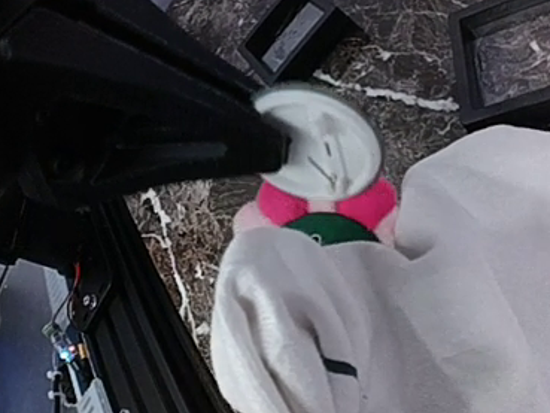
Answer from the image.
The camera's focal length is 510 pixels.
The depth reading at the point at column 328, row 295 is 9.7cm.
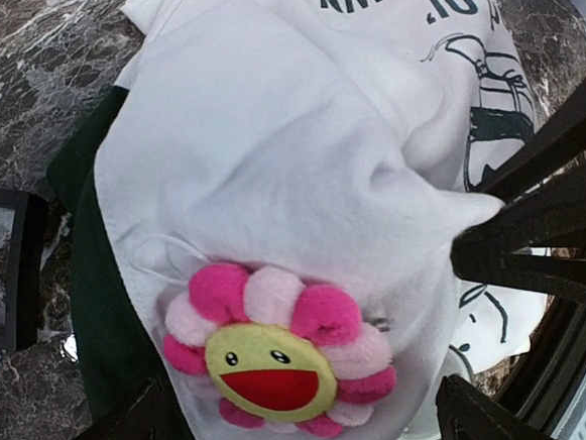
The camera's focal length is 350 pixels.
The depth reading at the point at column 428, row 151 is 11.7cm.
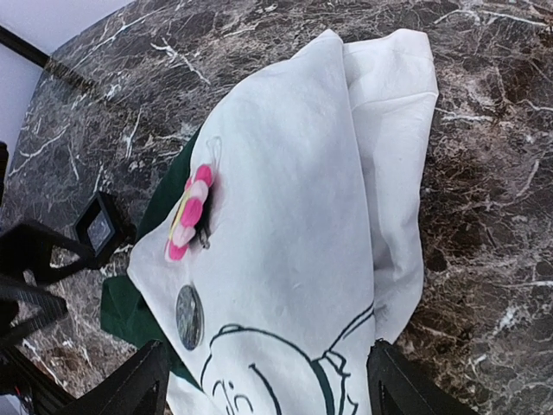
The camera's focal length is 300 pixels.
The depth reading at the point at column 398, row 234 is 17.5cm.
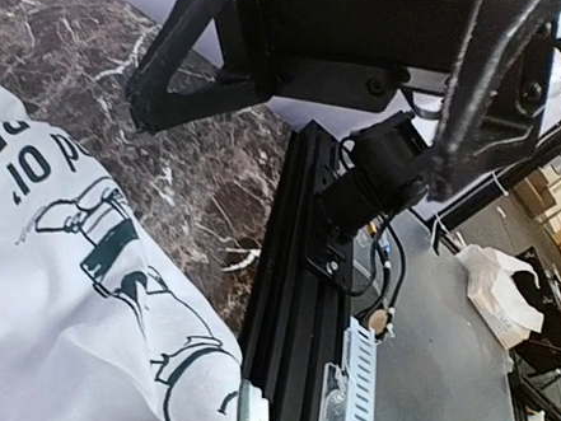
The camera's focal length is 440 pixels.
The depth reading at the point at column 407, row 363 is 46.5cm.
